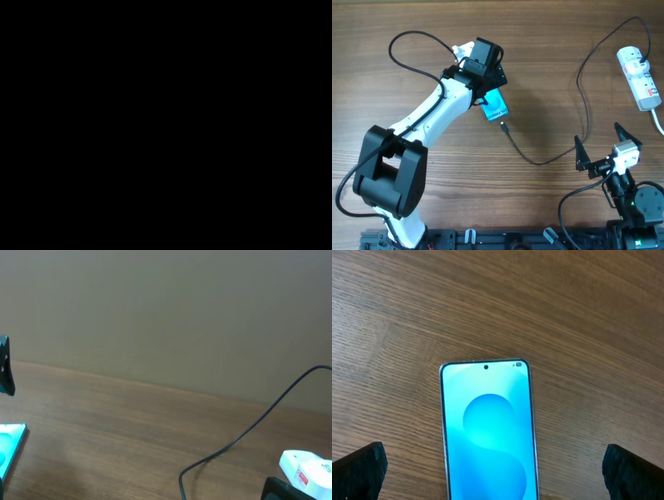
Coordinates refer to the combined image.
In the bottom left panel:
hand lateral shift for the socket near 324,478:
Right 21.6 centimeters
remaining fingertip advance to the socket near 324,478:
16.1 centimeters
